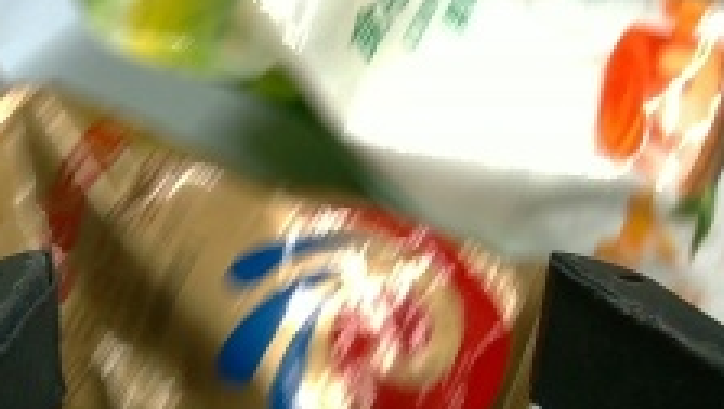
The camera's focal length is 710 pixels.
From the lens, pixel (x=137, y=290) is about 139mm away.
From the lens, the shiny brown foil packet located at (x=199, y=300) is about 139mm away.
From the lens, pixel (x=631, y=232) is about 175mm away.
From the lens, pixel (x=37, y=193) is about 146mm away.
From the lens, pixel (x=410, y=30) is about 175mm away.
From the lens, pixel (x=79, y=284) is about 140mm away.
